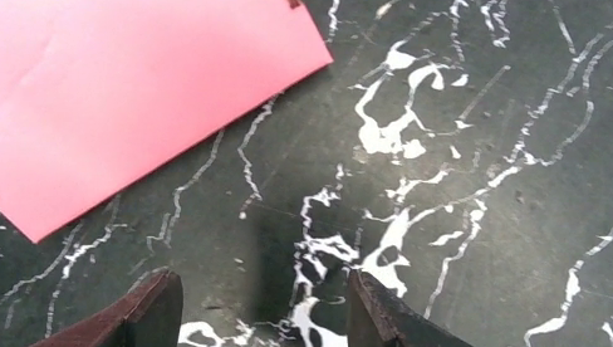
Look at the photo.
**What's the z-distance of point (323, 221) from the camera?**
Approximately 21 cm.

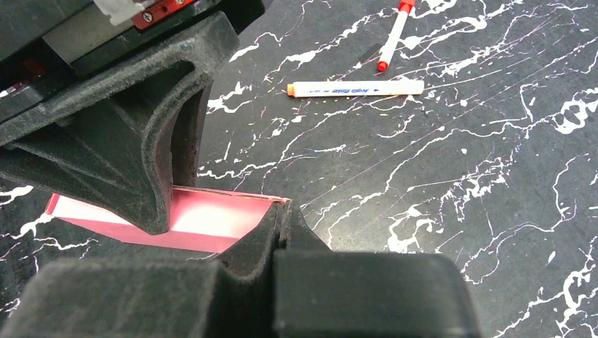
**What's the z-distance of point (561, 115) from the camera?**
Approximately 27 cm.

